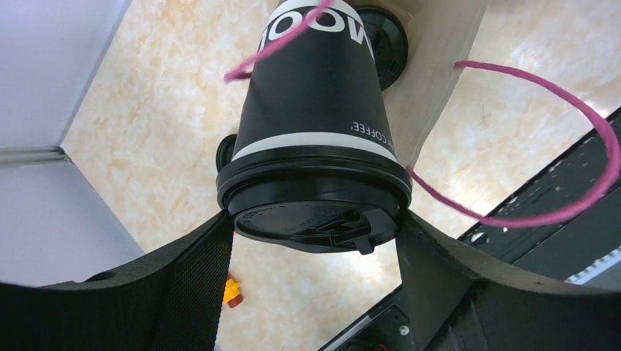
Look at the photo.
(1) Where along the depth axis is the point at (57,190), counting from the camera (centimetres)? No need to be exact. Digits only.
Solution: 71
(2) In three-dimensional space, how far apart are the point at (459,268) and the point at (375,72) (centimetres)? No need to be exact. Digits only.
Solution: 11
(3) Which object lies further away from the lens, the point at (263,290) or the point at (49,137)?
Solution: point at (49,137)
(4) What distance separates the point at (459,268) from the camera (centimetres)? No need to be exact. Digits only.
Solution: 8
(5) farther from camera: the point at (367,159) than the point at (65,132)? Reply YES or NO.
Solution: NO.
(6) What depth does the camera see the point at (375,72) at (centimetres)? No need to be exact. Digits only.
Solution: 16
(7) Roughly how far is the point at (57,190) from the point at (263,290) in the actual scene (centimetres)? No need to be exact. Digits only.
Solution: 54
